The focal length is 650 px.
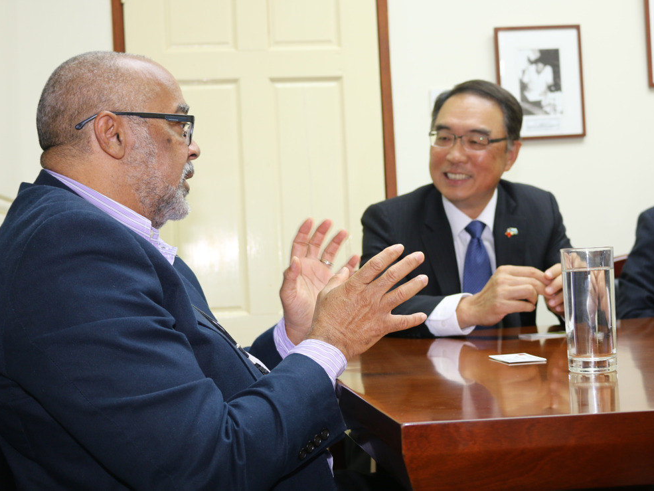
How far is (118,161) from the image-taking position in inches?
44.8

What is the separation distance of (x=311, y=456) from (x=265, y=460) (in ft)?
0.37

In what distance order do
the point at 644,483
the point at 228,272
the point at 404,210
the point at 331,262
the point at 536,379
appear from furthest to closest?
the point at 228,272 > the point at 404,210 > the point at 331,262 > the point at 536,379 > the point at 644,483

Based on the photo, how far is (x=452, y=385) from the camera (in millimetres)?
994

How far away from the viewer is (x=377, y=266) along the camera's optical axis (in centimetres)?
102

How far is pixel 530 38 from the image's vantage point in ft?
11.0

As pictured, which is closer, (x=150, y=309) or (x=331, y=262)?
(x=150, y=309)

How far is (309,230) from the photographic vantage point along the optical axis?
1503 mm

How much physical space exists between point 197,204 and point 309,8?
113cm

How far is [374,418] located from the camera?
0.86 m

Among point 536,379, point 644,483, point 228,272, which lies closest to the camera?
point 644,483

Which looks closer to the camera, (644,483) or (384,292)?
(644,483)

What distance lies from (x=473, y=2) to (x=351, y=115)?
0.88m

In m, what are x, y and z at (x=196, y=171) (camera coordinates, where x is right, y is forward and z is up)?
(-0.64, 3.19, 0.36)

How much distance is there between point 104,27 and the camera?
322cm

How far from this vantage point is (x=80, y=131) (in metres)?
1.12

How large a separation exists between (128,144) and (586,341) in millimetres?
840

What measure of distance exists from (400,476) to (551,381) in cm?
32

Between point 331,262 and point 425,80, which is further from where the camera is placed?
point 425,80

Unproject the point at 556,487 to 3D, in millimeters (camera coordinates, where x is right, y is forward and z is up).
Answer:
(267, 754, -281)

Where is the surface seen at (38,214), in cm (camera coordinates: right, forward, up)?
(-41, 92, 4)

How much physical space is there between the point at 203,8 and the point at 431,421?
292cm

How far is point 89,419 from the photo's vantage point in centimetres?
80
